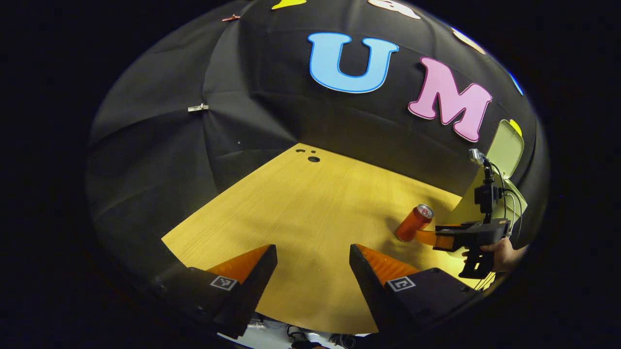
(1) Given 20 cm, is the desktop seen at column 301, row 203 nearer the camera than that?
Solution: No.
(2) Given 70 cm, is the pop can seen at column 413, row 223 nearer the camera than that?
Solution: Yes.
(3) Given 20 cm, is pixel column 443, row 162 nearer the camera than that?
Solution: No.
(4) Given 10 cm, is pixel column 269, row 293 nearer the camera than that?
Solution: No.
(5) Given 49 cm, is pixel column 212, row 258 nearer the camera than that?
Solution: Yes.
